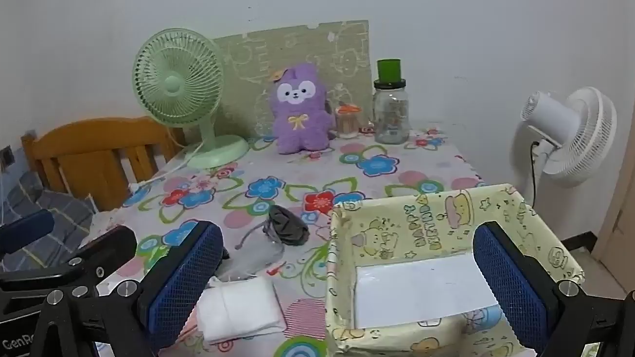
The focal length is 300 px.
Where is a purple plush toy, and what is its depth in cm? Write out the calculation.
Pixel: (297, 100)
Edges: (272, 110), (325, 105)
Apparent span = √((325 − 272)² + (110 − 105)²) = 53 px
True span ≈ 12.5 cm
Distance from the camera = focal length × true span / apparent span = 300 × 12.5 / 53 = 70.8 cm
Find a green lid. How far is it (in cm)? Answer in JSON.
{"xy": [389, 69], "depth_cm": 63.1}
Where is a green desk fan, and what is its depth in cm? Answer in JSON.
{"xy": [179, 67], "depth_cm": 52.4}
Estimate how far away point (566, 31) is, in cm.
72.1
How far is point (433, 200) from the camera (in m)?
0.296
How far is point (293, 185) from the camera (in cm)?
54.2
